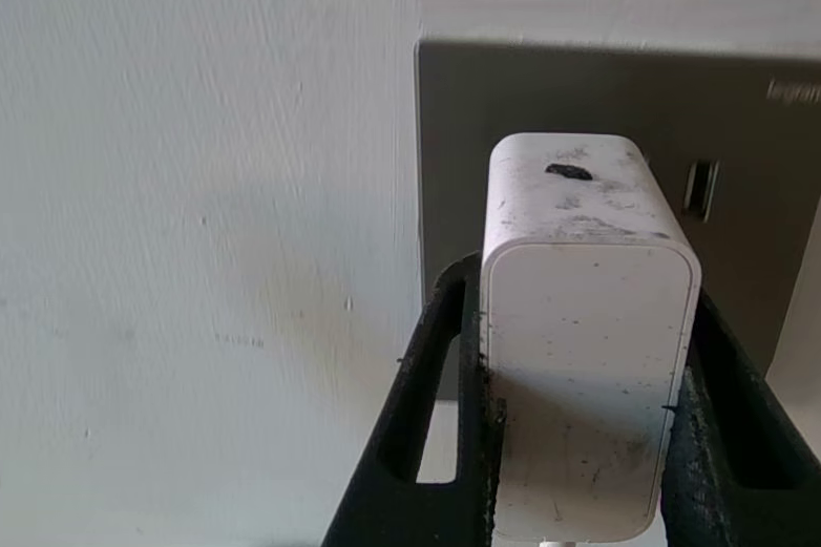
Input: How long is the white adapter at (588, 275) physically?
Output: 2.9 in.
